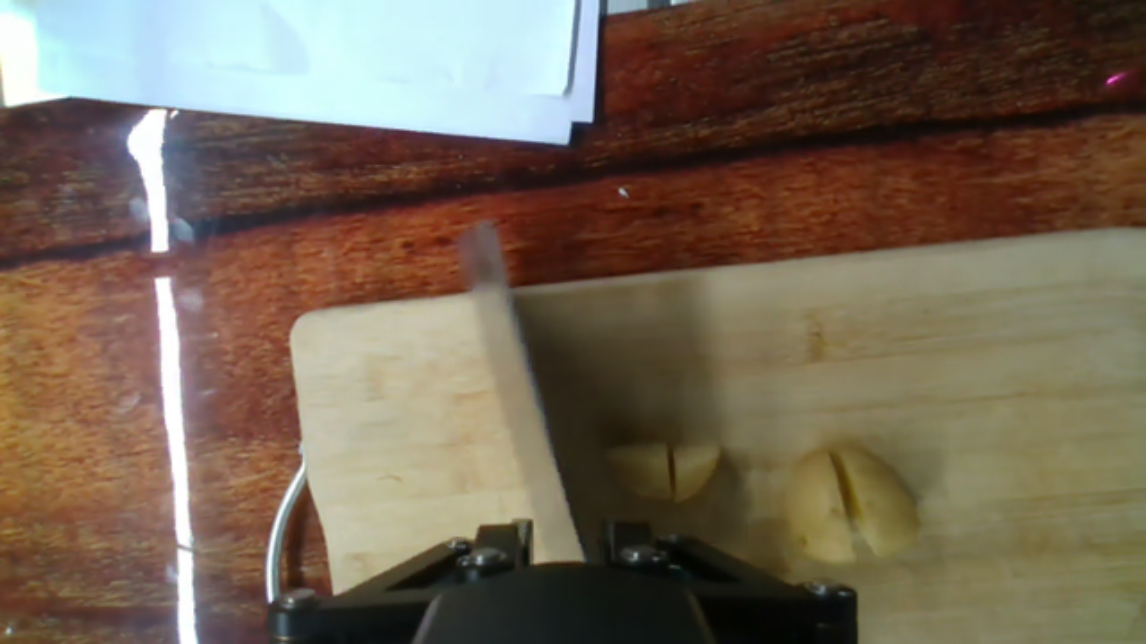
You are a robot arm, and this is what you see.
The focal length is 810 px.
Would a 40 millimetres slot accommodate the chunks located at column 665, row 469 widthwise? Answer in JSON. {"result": true}
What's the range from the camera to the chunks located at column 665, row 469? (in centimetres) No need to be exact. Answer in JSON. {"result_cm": 31}
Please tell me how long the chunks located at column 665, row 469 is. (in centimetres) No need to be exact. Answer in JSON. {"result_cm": 4}
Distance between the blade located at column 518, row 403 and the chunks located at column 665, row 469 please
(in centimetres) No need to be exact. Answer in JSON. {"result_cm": 6}
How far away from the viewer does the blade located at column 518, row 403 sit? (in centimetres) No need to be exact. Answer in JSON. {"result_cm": 32}
